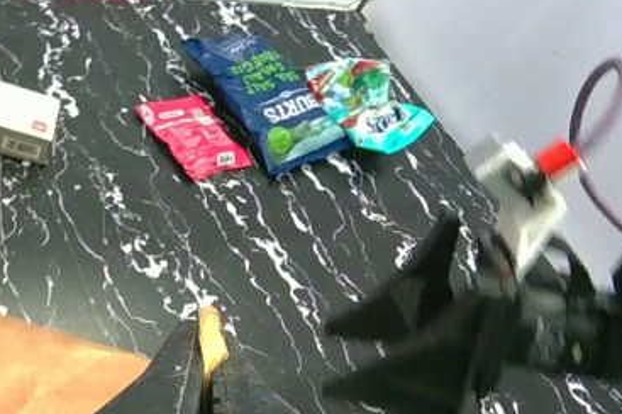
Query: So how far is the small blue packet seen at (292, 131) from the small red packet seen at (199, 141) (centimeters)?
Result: Around 11.1cm.
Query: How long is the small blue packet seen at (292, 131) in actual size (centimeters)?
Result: About 17.5cm.
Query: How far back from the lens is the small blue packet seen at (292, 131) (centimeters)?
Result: 72.0cm, roughly.
